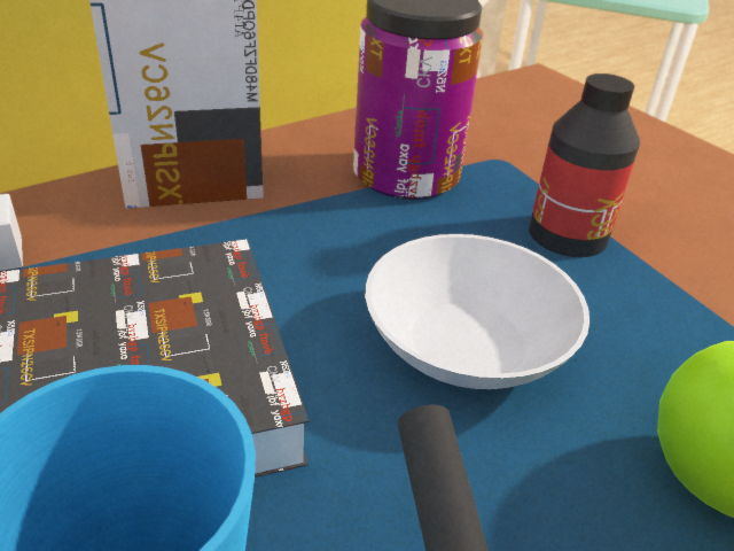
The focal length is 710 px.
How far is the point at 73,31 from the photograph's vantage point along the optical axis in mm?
660

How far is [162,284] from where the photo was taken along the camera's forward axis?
396mm

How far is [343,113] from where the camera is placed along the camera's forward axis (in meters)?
0.663

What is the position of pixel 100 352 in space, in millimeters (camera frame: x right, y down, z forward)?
(-131, 38, 351)

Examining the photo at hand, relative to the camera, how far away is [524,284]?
43.7 cm

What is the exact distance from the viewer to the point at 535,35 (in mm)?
2137

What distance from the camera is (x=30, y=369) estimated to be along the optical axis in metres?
0.340

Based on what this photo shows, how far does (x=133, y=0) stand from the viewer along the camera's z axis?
16.96 inches

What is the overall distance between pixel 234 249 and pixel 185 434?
19.2 cm

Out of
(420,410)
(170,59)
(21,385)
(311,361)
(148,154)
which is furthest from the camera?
(148,154)

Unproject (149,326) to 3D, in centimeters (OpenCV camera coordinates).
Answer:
(-11.2, 2.6, 36.8)

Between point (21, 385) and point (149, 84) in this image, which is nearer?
point (21, 385)

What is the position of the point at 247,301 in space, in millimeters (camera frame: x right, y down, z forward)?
(-65, 14, 389)

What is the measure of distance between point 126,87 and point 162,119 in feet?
0.101

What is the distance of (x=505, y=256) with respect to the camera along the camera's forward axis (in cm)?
44.3

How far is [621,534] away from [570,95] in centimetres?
51.0

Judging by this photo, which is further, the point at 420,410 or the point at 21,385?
the point at 21,385

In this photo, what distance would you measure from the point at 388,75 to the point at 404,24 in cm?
3.6

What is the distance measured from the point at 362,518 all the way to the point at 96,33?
0.326 m

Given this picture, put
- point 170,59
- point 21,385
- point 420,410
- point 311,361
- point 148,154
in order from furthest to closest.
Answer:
1. point 148,154
2. point 170,59
3. point 311,361
4. point 21,385
5. point 420,410

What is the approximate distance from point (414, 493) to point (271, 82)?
63.7 centimetres

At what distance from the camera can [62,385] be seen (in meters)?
0.231

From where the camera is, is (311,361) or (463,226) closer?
(311,361)
